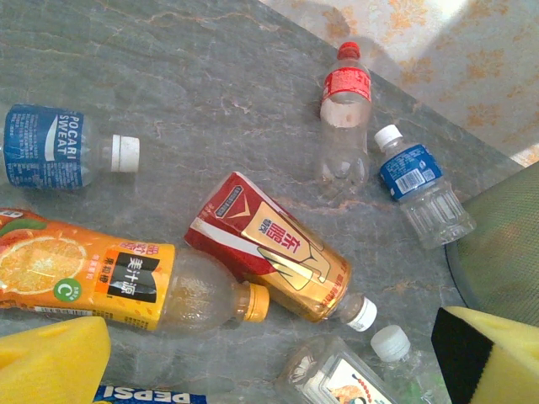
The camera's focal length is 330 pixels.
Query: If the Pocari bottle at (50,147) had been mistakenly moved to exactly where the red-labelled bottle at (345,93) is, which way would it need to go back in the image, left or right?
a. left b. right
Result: a
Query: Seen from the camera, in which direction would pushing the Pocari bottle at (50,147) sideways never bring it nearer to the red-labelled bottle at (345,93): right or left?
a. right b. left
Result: b
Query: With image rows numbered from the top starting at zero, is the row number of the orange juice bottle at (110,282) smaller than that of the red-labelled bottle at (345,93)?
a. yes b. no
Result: b
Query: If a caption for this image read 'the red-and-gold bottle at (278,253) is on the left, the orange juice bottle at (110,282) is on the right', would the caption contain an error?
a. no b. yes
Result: b
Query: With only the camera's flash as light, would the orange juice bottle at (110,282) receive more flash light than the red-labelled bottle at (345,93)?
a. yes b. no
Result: a
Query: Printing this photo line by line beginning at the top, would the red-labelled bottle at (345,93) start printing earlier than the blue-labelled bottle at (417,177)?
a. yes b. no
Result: a
